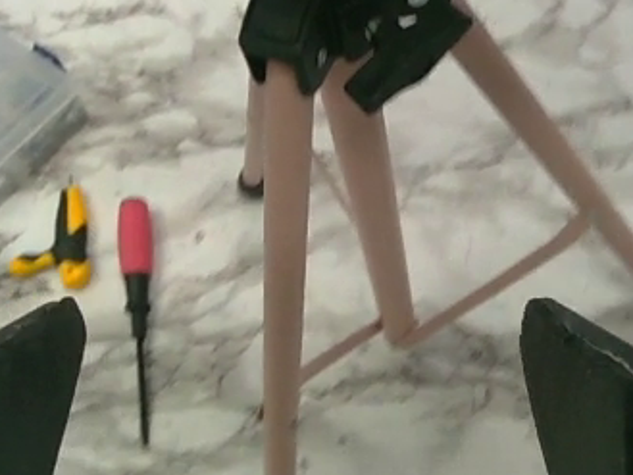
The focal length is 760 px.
Measure how far the red screwdriver near [135, 239] is from the gripper's fingertips. Report lengths in cm.
36.0 cm

Is the yellow screwdriver near [66, 254] within a radius of 30 cm around the gripper fingertips? Write 1 for yes and 0 for no.
0

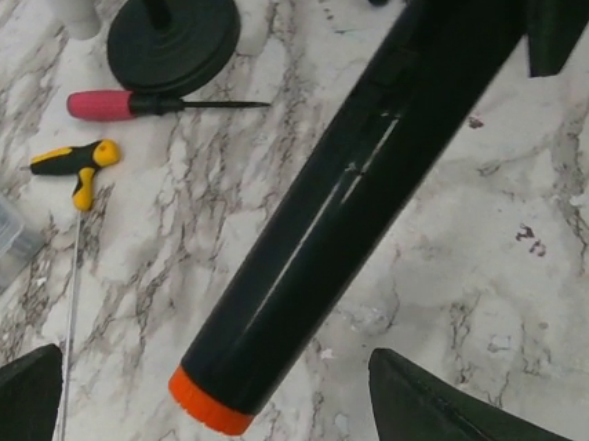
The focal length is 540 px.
Measure how far the red screwdriver near [104, 104] is from the gripper's fingertips. Report lengths in cm.
32.7 cm

Is the yellow screwdriver near [66, 161] within a radius of 10 cm around the gripper fingertips? Write 1 for yes and 0 for no.
0

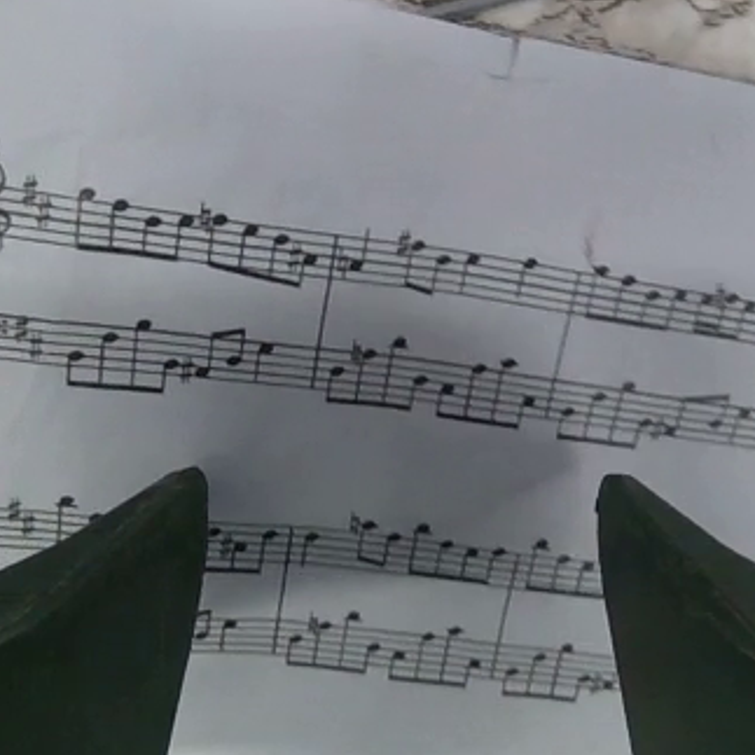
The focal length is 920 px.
Measure how far the sheet-music page near [412, 274] is from the gripper's fingertips. Report lengths in cm.
3.6 cm

